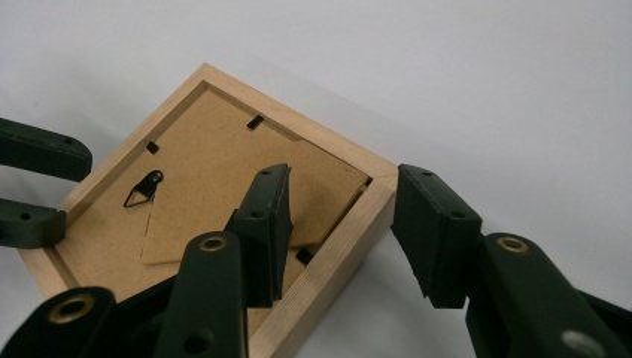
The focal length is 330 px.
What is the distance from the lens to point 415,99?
167 millimetres

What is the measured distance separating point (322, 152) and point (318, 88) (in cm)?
8.0

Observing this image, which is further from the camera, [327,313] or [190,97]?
[190,97]

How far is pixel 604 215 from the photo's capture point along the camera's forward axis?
0.407 feet

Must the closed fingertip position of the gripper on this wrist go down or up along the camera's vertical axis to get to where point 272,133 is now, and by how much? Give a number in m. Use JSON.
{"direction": "up", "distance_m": 0.025}

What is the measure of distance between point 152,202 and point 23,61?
0.783ft

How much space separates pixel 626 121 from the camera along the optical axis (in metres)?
0.139

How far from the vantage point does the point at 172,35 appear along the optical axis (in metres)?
0.236

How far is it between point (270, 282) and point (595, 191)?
5.35 inches

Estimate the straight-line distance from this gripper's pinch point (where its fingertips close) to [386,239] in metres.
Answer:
0.037

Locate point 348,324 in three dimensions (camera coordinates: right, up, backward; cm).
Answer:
(1.3, -5.7, -12.5)

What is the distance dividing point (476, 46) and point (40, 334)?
203mm

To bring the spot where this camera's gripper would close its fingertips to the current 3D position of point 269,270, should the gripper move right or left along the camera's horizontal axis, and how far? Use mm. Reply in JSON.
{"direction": "left", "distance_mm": 19}

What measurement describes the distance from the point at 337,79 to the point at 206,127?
0.078 metres

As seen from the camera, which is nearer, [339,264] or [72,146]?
[339,264]

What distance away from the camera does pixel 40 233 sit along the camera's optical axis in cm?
12.4

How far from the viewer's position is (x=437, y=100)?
0.163 meters

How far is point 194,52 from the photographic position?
22.1 centimetres

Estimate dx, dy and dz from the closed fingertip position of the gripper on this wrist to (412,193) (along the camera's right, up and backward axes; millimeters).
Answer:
(16, 3, 29)

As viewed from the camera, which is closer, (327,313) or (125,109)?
(327,313)

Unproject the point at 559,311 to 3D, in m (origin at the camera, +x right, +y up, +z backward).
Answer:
(0.038, -0.020, -0.050)

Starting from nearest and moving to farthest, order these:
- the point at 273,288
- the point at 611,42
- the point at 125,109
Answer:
the point at 273,288 < the point at 611,42 < the point at 125,109

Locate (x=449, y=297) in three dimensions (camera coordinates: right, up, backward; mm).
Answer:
(31, -27, -73)

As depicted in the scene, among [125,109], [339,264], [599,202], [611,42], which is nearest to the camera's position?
[339,264]

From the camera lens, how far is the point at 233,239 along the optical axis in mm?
67

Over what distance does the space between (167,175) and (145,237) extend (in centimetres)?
3.1

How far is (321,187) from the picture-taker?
10.7cm
